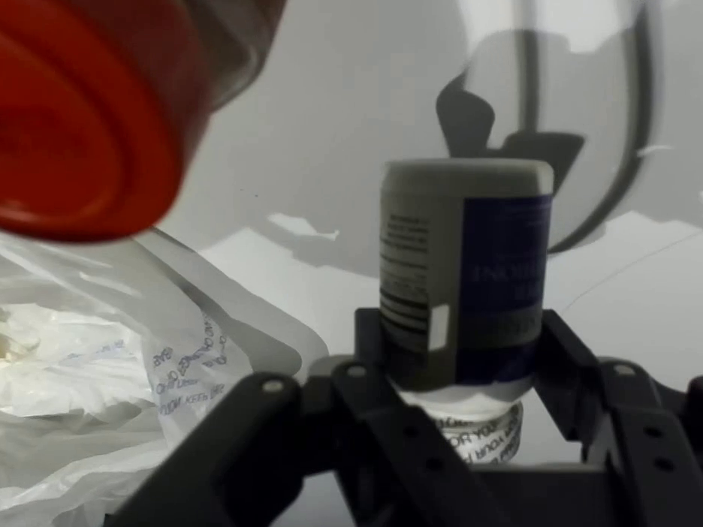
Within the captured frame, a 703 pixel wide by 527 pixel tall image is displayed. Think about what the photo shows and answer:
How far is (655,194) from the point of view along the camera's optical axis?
0.716 ft

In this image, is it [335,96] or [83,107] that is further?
[335,96]

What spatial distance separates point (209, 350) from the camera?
0.875ft

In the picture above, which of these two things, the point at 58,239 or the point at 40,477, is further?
the point at 40,477

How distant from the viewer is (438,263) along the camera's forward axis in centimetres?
12.9

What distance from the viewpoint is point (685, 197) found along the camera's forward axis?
8.60 inches

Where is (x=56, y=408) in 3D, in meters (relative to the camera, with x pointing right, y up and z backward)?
(-0.225, -0.111, -0.423)

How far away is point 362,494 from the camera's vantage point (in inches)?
4.13

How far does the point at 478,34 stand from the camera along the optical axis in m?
0.171

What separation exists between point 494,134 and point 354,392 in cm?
12.4

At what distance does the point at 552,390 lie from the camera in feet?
0.482

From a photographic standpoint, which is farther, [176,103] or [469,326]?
[469,326]

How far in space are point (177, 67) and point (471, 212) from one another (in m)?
0.077

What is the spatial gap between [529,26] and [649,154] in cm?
7.3

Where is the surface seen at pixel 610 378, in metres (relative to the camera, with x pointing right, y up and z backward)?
(0.057, -0.025, -0.121)

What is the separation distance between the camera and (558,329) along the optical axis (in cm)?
14.7

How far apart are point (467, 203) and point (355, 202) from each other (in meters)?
0.112

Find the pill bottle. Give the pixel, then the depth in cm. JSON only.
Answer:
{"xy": [467, 278], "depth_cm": 12.8}
